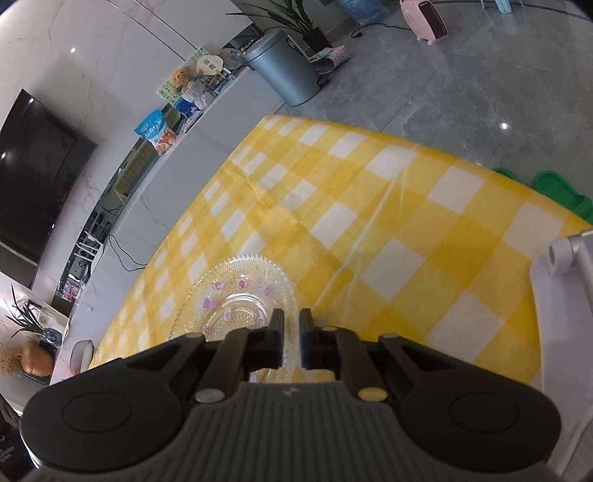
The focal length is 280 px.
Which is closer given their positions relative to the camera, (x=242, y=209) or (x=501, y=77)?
(x=242, y=209)

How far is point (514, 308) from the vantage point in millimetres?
94

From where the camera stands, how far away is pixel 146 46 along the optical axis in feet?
3.629

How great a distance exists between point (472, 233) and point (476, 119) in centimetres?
73.6

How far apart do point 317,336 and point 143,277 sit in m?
0.379

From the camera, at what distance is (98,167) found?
1332mm

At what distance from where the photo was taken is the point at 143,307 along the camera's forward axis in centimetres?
34.1

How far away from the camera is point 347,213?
7.41 inches

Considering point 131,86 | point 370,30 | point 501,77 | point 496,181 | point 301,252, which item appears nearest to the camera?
point 496,181

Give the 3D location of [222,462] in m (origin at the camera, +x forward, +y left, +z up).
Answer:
(0.036, 0.012, -0.036)

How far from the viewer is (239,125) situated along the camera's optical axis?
139.1 cm

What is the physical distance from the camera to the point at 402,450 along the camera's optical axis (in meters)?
0.038

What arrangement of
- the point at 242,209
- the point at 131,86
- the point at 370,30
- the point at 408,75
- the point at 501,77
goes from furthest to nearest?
the point at 370,30
the point at 131,86
the point at 408,75
the point at 501,77
the point at 242,209

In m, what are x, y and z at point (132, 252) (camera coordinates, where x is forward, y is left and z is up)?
(1.457, 0.952, -0.017)

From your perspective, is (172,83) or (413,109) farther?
(172,83)

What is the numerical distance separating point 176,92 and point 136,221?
78.6cm

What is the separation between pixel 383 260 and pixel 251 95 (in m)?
1.469

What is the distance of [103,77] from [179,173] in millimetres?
798

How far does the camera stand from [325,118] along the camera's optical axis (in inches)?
42.57

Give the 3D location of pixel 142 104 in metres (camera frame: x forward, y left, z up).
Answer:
(1.287, 0.877, 0.845)

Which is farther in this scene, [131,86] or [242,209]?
[131,86]

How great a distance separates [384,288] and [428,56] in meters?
1.227

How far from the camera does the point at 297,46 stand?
3.683ft
